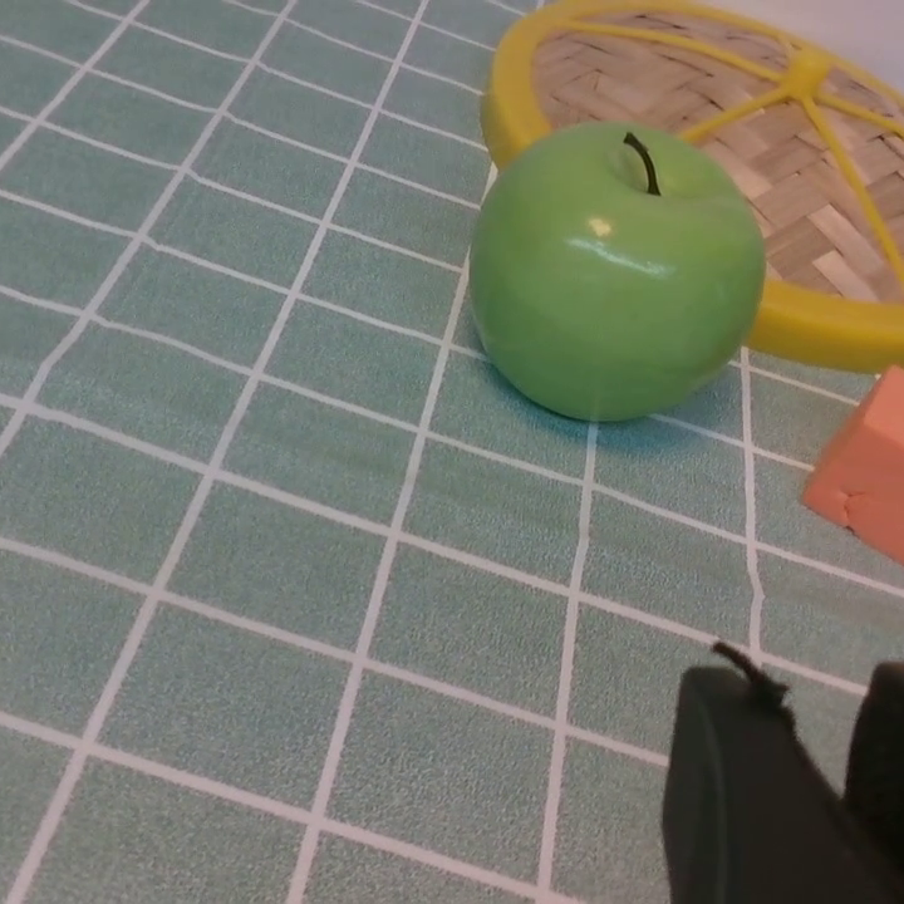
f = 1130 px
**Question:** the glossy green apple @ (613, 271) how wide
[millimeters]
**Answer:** about 78 mm

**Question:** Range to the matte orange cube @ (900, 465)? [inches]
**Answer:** about 12.0 in

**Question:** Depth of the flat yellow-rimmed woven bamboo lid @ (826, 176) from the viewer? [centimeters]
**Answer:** about 40.4 cm

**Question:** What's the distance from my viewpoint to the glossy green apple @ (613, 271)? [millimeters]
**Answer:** about 284 mm

